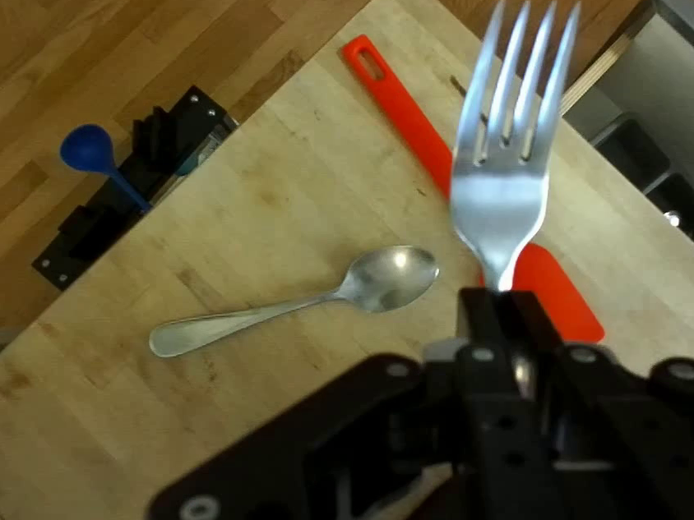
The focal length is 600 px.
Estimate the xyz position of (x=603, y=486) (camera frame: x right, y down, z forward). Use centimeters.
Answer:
(3.9, 3.5, 9.0)

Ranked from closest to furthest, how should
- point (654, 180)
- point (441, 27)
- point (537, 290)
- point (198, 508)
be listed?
point (198, 508), point (537, 290), point (441, 27), point (654, 180)

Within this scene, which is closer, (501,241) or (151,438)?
(501,241)

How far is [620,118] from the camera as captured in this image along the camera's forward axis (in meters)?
0.558

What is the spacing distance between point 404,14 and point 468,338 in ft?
1.107

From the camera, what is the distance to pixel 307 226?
1.348 ft

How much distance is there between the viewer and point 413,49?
16.46 inches

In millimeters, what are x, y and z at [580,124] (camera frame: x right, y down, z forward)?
(226, -132, 574)

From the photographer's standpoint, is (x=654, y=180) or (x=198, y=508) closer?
(x=198, y=508)

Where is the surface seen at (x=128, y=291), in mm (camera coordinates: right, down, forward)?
(-145, 21, 413)

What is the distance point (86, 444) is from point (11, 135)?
1195 millimetres

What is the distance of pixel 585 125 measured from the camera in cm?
57.4

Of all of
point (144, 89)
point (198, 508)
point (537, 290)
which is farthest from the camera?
point (144, 89)

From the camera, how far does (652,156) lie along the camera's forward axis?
557mm

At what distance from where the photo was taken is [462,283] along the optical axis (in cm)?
40.1

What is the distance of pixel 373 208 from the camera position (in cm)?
40.9

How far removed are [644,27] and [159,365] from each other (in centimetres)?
45.7

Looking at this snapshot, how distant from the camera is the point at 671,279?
39.3 cm

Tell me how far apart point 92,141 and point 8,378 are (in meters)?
0.725

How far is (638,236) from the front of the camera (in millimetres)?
397

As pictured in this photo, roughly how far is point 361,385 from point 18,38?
5.165 feet

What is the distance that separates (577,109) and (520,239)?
46.1cm

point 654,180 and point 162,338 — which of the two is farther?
point 654,180
